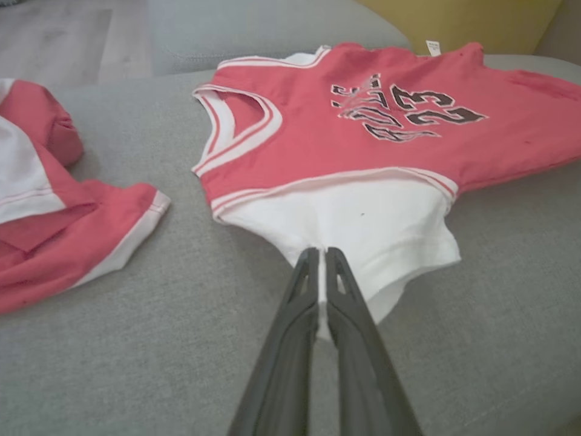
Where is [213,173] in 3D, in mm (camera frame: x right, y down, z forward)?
(-59, -35, 242)

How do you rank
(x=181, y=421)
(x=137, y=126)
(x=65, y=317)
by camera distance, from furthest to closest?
1. (x=137, y=126)
2. (x=65, y=317)
3. (x=181, y=421)

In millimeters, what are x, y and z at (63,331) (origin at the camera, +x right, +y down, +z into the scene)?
(-129, 65, 174)

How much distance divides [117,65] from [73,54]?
268mm

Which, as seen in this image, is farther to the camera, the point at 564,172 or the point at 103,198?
the point at 564,172

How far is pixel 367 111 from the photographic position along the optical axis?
12.02 inches

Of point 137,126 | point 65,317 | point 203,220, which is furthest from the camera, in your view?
point 137,126

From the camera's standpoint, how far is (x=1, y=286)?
177 millimetres

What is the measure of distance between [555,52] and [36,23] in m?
2.377

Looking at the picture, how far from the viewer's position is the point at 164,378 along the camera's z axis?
0.528ft

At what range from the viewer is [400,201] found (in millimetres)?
159

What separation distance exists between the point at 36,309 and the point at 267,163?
0.176 m

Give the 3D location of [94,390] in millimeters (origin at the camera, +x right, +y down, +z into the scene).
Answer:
(-102, 90, 156)

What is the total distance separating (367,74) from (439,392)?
0.355m

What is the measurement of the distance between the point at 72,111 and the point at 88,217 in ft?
0.629

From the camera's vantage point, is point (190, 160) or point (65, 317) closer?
point (65, 317)

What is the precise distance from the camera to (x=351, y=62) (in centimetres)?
37.7

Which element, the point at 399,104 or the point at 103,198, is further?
the point at 399,104

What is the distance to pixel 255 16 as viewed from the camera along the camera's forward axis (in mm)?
630

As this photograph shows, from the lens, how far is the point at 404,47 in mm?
663

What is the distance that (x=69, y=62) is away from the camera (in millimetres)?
1334

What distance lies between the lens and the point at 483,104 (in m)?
0.328

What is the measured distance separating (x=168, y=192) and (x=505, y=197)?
286 millimetres
